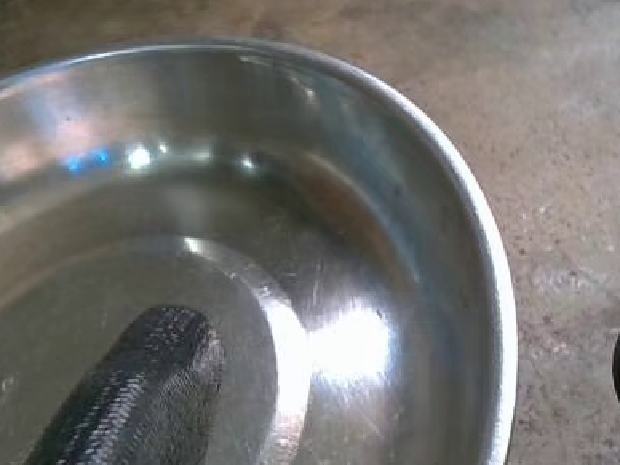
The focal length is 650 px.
[request] For the spot at pixel (214, 278) and the spot at pixel (45, 432), which is farther from the camera?
[reply] the spot at pixel (214, 278)
[request] Is the camera closer to the spot at pixel (125, 280) than to the spot at pixel (417, 63)?
[reply] yes
[request] Could you check which is nearer to the camera, the plate @ (93, 267) or the spot at pixel (531, 328)?
[reply] the spot at pixel (531, 328)
[request] Work out how far the plate @ (93, 267) is from the spot at pixel (45, 432). No need to be exact.
[reply] 0.12 m
[request] Where along the depth axis is the spot at pixel (453, 202), counting from the camera? No need to be exact.
[reply] 0.12 m
[request] Work out how far the spot at pixel (344, 352) is from the camera's viewpoint. No need to be exact.
[reply] 0.14 m
